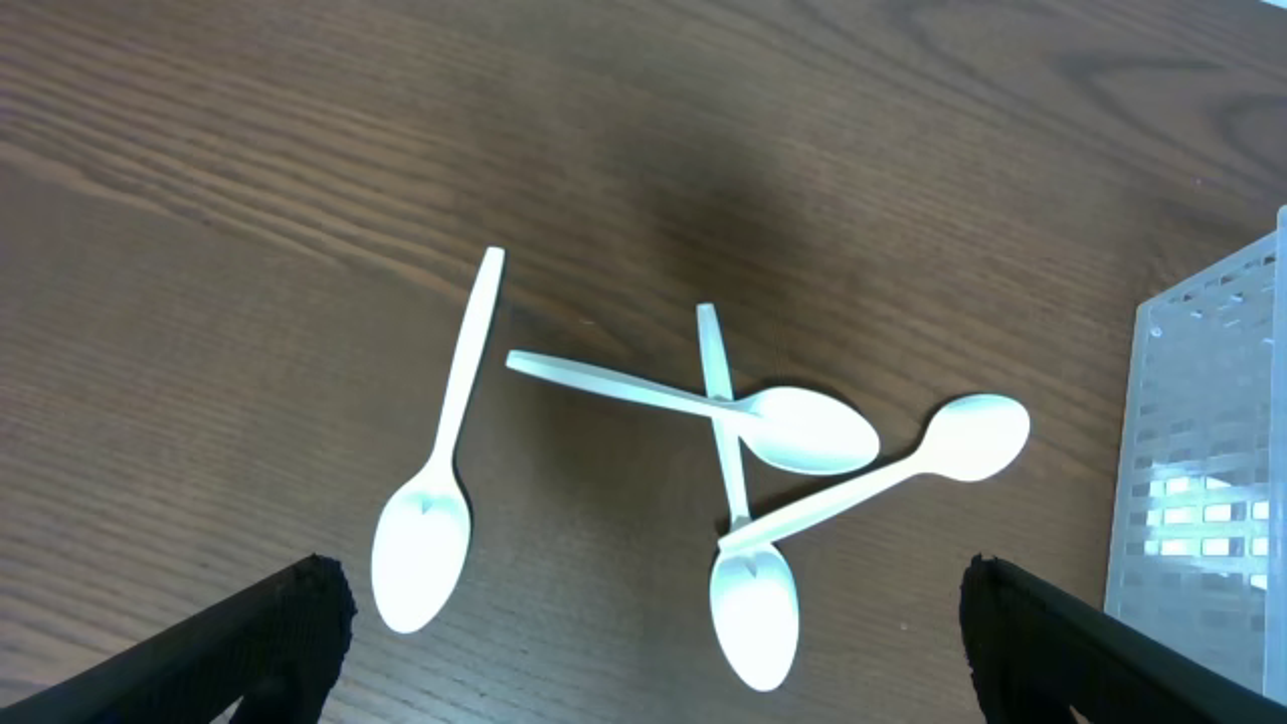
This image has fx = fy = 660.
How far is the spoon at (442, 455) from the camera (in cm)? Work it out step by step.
Actual size ≈ 17.1 cm
Edges: (398, 632), (494, 248)
Size in pixels = √((494 - 398)² + (632 - 248)²) = 396 px
Depth = focal length · actual size / size in pixels = 660 · 17.1 / 396 = 28.5 cm
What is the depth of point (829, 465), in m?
0.290
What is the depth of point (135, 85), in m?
0.313
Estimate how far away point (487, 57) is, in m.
0.339
